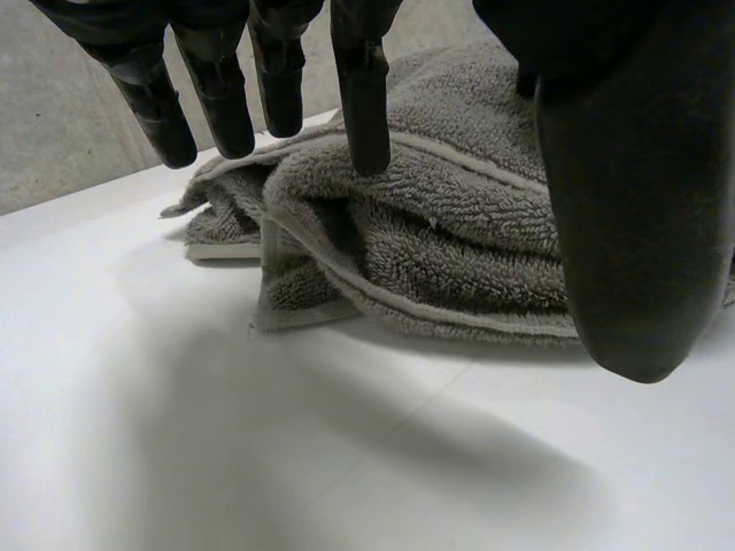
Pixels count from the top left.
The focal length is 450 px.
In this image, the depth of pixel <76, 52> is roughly 49.1 cm.
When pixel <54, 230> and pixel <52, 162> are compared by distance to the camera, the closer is pixel <54, 230>.
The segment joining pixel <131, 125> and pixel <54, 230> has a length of 18.4 cm.
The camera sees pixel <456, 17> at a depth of 85.2 cm.
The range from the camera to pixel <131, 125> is 54.5 cm.
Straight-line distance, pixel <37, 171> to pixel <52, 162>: 1.8 cm.
